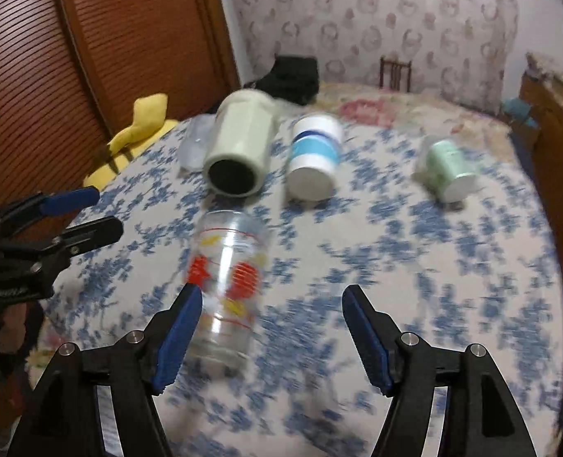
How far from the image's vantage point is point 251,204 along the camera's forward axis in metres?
0.281

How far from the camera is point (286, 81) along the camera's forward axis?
3.507 feet

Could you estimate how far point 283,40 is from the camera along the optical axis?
5.403ft

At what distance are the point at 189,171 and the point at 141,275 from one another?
0.570 feet

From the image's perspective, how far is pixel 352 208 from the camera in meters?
0.257

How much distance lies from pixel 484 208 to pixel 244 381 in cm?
30.7

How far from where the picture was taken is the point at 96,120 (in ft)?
2.164

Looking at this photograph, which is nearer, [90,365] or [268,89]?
[90,365]

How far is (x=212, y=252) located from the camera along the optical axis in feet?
0.555

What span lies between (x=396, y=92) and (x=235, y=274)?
1.367 metres

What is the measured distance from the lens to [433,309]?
6.79 inches

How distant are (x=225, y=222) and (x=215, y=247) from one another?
0.021m

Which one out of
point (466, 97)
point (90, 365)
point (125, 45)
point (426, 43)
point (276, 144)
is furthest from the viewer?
point (466, 97)

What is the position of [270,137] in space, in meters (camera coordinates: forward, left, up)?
(0.289, 0.012, 0.109)

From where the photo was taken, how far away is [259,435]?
0.131 meters

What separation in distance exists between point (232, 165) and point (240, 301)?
14.6 centimetres

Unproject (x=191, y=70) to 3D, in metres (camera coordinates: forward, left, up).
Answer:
(0.962, 0.414, 0.738)

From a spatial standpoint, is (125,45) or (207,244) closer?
(207,244)

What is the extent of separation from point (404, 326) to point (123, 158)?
29.81 inches

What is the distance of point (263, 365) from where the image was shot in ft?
0.546

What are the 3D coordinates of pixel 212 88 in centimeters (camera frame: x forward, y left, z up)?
(112.6, 35.1, 71.7)

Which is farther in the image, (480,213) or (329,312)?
(480,213)

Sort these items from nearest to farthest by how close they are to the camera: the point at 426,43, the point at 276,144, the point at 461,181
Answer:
1. the point at 461,181
2. the point at 276,144
3. the point at 426,43
